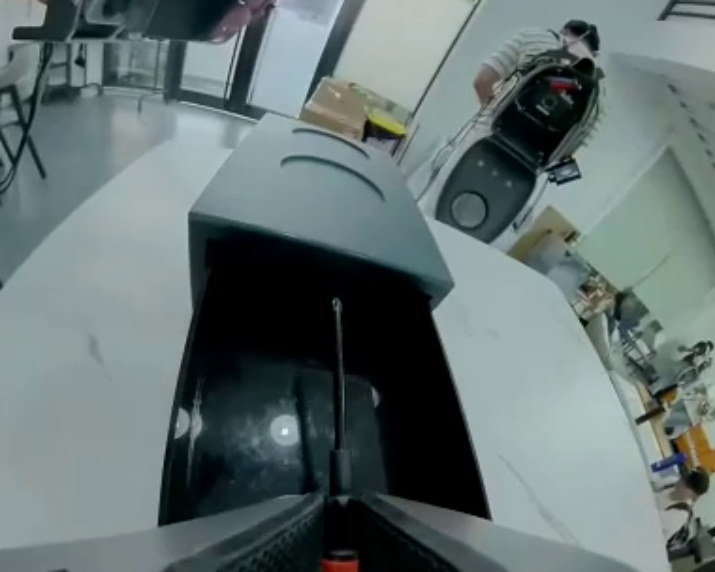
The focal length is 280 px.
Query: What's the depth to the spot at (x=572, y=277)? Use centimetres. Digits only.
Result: 279.5
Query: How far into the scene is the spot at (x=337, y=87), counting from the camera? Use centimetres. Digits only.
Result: 243.3
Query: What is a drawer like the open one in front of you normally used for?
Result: It is used for storing small items.
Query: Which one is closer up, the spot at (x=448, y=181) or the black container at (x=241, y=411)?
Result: black container at (x=241, y=411)
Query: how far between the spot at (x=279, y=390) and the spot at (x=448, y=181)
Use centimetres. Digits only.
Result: 126.9
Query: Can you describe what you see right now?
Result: Your gripper is holding a thin metal-shafted tool over an open black drawer in a grey box on a white table, with a person and a cluttered room in the background.
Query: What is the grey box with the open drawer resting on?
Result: A white table
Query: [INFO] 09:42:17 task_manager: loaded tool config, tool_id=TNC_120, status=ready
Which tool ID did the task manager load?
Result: The loaded tool ID is TNC_120.
